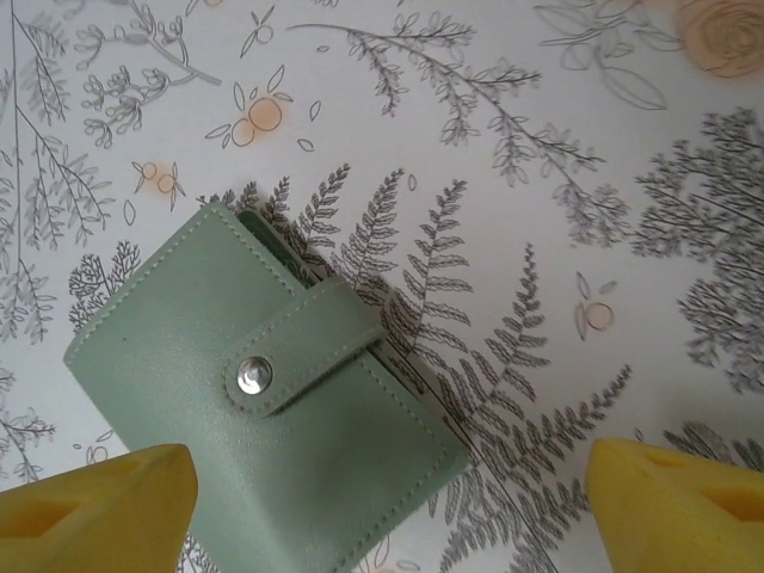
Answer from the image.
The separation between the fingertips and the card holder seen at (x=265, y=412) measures 4.4 centimeters.
